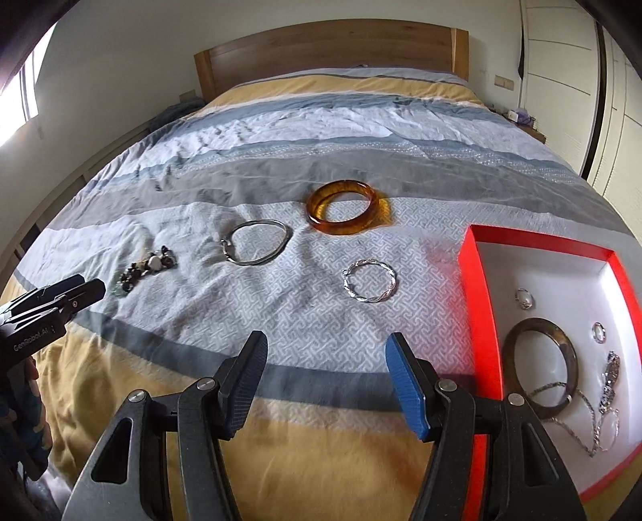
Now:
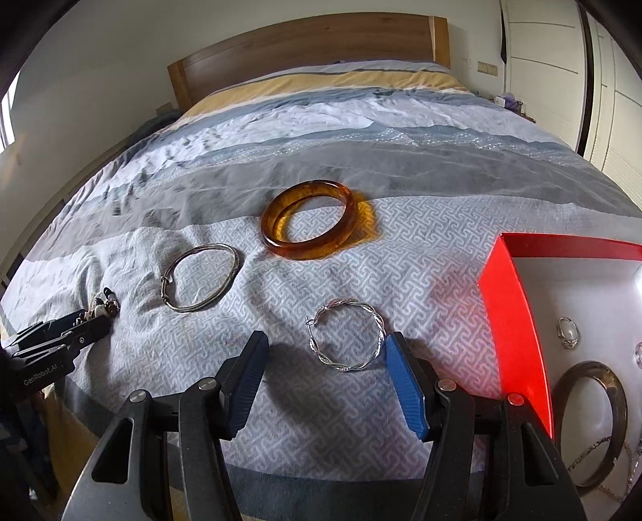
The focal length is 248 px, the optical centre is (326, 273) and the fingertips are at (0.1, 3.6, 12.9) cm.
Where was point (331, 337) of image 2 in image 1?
[357, 280]
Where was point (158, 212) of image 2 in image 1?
[210, 191]
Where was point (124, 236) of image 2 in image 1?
[177, 208]
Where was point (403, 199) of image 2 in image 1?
[411, 199]
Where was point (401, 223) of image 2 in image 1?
[408, 216]
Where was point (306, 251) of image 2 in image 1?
[340, 229]
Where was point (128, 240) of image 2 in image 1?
[182, 211]
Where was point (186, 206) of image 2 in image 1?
[238, 189]
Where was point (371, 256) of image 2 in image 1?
[387, 234]
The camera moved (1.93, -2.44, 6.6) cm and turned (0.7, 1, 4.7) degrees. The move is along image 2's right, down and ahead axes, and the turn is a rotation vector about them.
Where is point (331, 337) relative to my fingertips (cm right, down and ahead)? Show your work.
In image 1: (357, 280)
Lens distortion: small
Without the rotation = (357, 280) rotated by (-0.7, -1, -4.7) degrees = (353, 281)
Parallax in y = 281 − 337 = -56 px
Pixels from centre = 281 − 273 = 8 px
Depth = (focal length × move down − pixels from centre × move ahead) / parallax = (248 × (-2.44) − 8 × 6.6) / (-56) = (-605.12 − 52.8) / (-56) = -657.92 / (-56) = 11.7 cm
Right of the camera ≈ 0.3 cm
Down from the camera ≈ 3.2 cm
Offset = (right, down, depth) − fingertips = (0.3, 3.2, 11.7) − (0.1, 3.6, 12.9) = (0.2, -0.4, -1.2) cm
Is that point where the fingertips would close? yes
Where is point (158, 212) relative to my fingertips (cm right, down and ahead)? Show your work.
In image 1: (210, 191)
Lens distortion: too large to triangulate
Estimated depth ≈ 23.5 cm
Right of the camera ≈ -19.7 cm
Down from the camera ≈ -7.1 cm
Offset = (right, down, depth) − fingertips = (-19.7, -7.1, 23.5) − (0.1, 3.6, 12.9) = (-19.8, -10.7, 10.6) cm
Is that point where the fingertips would close? no
